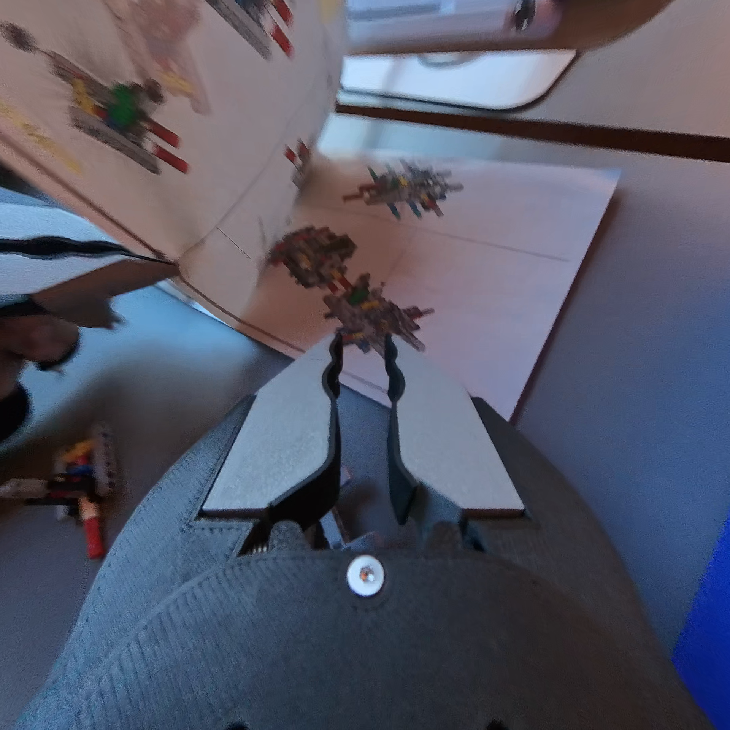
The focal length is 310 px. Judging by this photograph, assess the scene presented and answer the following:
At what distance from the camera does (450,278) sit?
19.8cm

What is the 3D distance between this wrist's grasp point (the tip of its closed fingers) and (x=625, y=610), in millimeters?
124

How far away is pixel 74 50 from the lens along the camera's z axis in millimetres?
98

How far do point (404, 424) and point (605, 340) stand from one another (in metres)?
0.143

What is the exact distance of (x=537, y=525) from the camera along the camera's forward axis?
61 millimetres

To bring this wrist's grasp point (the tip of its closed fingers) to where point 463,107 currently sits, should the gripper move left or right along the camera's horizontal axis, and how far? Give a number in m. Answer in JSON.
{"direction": "right", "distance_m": 0.085}

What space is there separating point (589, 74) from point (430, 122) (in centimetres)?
12.1

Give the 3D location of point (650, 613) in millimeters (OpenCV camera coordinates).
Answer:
(113, 98, 121)

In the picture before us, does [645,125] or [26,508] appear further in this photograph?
[26,508]

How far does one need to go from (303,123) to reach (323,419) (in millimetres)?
187

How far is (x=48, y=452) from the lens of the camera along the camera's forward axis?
0.242 m

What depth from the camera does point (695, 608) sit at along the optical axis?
0.385 feet

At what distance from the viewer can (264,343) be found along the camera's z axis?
0.725 feet

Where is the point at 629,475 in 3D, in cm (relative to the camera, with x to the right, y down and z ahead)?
(11.9, 5.0, 13.8)

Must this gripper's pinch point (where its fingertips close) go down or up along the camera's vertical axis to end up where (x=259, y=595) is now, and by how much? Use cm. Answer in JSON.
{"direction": "down", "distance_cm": 5.0}

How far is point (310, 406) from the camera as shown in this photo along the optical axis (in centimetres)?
9.1

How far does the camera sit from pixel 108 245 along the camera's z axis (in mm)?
165

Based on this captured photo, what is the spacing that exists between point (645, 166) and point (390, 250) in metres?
0.167

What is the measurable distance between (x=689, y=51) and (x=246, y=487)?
1.275 ft

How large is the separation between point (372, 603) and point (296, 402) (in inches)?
2.20

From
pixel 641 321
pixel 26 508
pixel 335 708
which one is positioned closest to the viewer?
pixel 335 708

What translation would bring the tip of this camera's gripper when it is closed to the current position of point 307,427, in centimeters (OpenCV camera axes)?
(-1.5, 3.1, -6.9)

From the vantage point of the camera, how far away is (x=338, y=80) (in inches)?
8.38

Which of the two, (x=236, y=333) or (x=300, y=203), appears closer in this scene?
(x=236, y=333)

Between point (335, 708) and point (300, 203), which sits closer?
point (335, 708)

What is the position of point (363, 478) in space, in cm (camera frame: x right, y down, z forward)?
(-0.1, 6.3, 17.0)

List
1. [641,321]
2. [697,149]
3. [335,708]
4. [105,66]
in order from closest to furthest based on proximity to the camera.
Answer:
[335,708] < [105,66] < [641,321] < [697,149]
